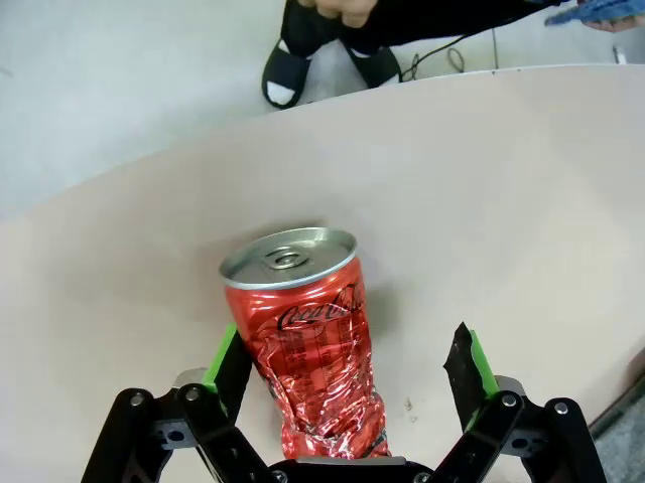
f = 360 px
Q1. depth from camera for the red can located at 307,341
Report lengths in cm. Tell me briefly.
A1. The range from the camera to the red can located at 307,341 is 11.3 centimeters.

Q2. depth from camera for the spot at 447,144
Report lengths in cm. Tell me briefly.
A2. The range from the camera to the spot at 447,144 is 15.3 centimeters.

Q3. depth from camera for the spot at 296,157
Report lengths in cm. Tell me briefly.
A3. The range from the camera to the spot at 296,157 is 13.8 centimeters.

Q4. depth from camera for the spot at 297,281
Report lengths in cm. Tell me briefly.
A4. The range from the camera to the spot at 297,281 is 10.7 centimeters.

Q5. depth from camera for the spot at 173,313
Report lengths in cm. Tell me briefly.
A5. The range from the camera to the spot at 173,313 is 14.2 centimeters.

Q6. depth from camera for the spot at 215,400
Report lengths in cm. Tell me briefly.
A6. The range from the camera to the spot at 215,400 is 9.4 centimeters.

